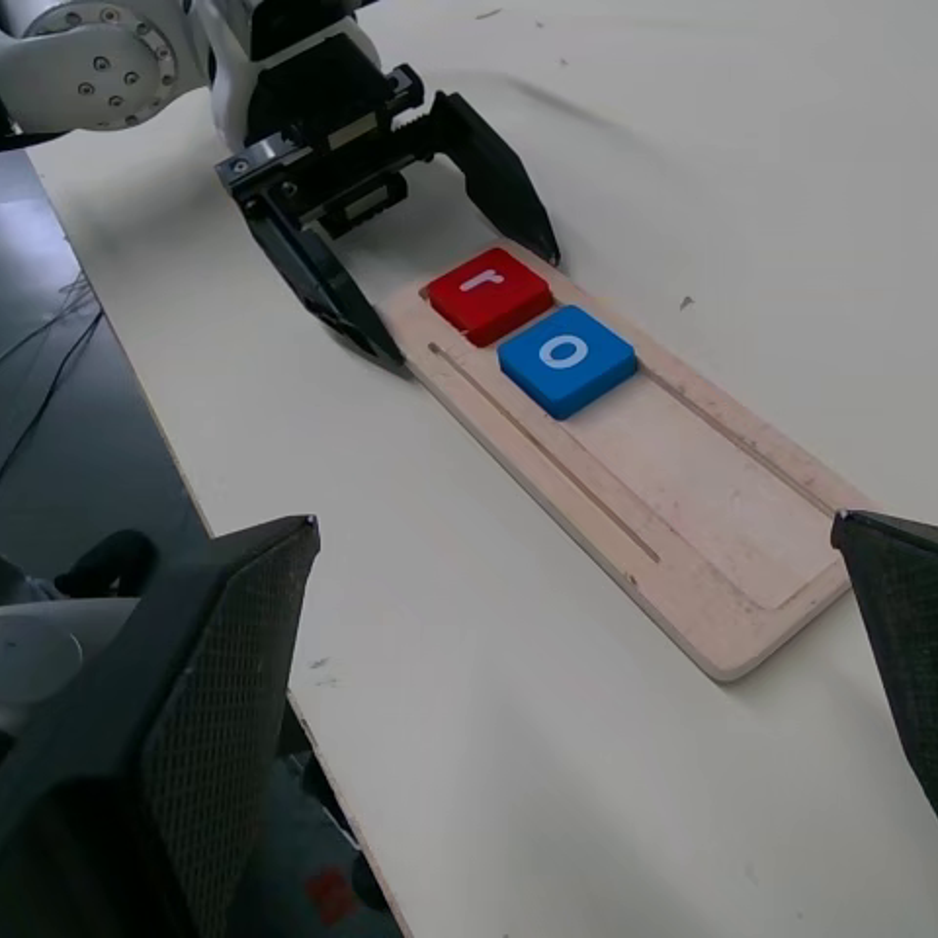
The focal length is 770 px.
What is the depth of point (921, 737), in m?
0.08
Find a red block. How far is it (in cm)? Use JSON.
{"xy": [493, 294], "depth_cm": 26.3}
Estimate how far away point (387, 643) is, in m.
0.21
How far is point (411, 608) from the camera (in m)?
0.21
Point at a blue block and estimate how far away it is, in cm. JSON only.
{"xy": [567, 360], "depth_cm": 23.7}
